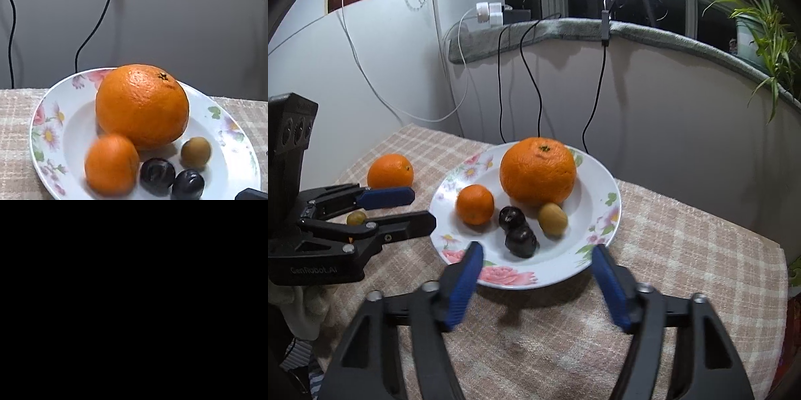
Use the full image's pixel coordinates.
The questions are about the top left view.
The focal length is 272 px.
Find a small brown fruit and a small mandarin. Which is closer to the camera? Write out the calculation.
Small brown fruit: at (195, 152), depth: about 20.3 cm
Small mandarin: at (112, 164), depth: about 16.6 cm
Compare the depths: 16.6 < 20.3
Closer to the camera: small mandarin
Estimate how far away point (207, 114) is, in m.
0.24
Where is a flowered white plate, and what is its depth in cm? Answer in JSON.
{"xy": [67, 117], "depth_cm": 20.8}
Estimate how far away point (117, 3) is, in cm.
38.0
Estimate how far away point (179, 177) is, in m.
0.18
